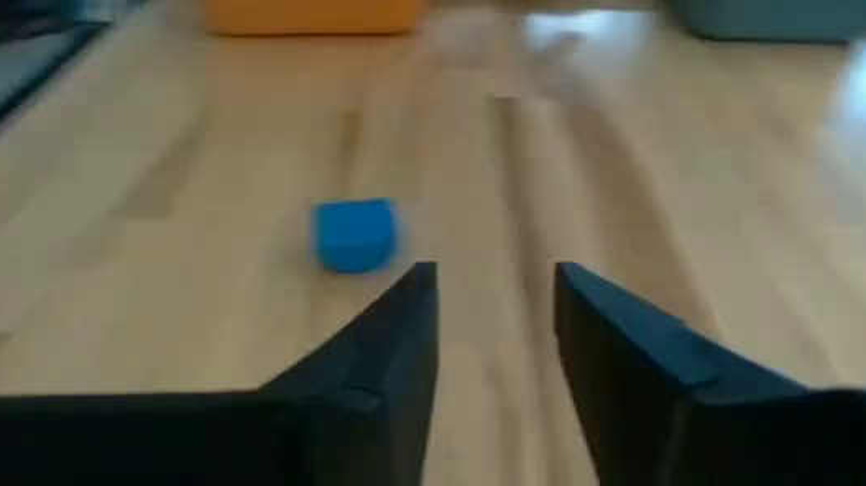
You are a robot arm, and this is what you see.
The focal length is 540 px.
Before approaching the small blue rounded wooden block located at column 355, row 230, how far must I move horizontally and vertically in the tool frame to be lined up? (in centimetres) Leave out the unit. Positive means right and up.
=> [-5.6, -4.9]
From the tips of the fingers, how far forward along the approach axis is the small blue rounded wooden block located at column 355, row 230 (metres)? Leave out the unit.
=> 0.132
